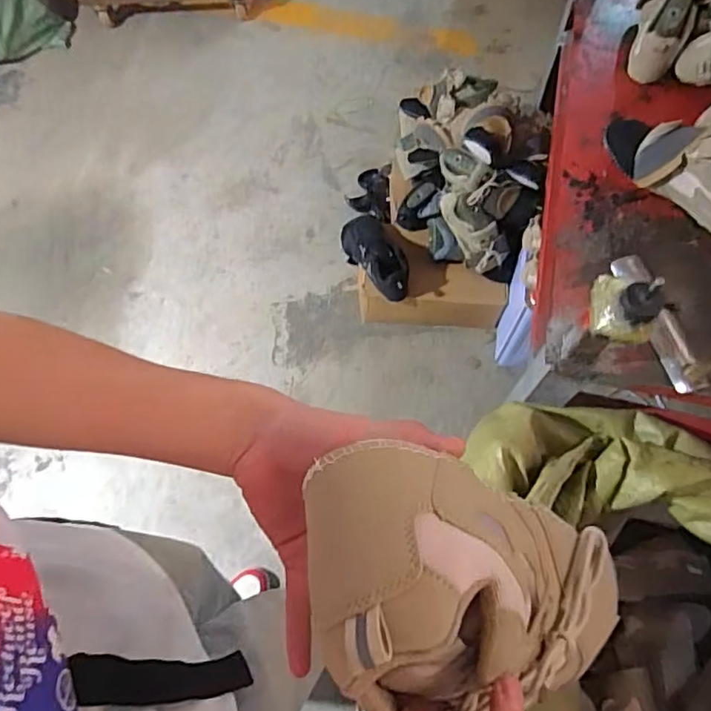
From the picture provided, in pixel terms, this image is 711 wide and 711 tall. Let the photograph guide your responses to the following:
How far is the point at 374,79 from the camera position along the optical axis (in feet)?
6.55

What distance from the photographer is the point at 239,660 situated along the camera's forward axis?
557 mm

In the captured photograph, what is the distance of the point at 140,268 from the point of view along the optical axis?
175.4cm

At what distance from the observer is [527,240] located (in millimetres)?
1330

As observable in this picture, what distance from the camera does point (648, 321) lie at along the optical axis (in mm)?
623

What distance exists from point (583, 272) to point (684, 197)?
20.3 cm

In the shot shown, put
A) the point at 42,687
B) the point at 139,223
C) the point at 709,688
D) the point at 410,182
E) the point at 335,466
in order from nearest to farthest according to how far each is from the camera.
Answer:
the point at 335,466 < the point at 42,687 < the point at 709,688 < the point at 410,182 < the point at 139,223

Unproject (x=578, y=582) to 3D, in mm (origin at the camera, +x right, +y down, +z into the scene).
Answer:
(128, 129, 326)

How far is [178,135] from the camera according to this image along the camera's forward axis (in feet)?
6.69

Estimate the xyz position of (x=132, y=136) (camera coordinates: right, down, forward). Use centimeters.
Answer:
(-81.4, -80.2, 206.9)

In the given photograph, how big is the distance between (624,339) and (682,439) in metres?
0.40

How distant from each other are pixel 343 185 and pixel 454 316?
0.62 metres

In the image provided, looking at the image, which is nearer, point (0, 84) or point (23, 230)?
point (23, 230)

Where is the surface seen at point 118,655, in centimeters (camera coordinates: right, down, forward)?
(-16.5, 20.8, 41.3)

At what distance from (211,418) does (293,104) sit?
79.47 inches

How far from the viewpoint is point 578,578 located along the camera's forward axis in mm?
328

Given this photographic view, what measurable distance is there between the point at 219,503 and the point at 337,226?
0.89m

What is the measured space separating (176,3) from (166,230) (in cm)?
96.0

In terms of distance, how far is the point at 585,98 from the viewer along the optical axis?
1.03 m

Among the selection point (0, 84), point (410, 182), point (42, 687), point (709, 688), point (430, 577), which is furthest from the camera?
point (0, 84)

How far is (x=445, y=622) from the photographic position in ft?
0.72

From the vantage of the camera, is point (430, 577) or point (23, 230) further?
point (23, 230)
